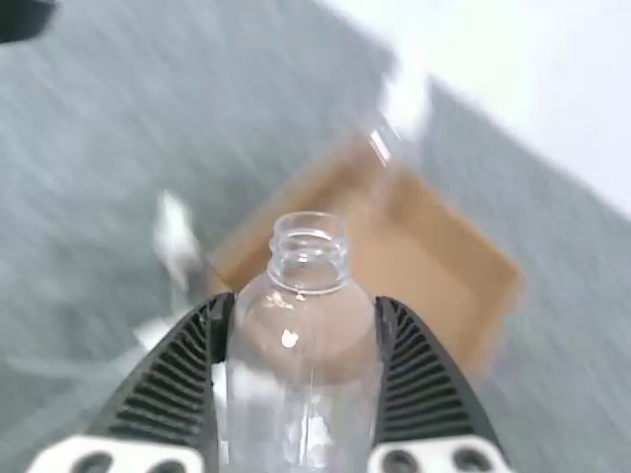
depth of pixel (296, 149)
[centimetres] 44 cm
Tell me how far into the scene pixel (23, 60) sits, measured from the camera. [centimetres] 38 cm
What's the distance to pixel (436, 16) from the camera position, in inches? 19 in
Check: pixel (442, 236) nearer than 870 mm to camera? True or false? True
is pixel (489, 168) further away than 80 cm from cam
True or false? False
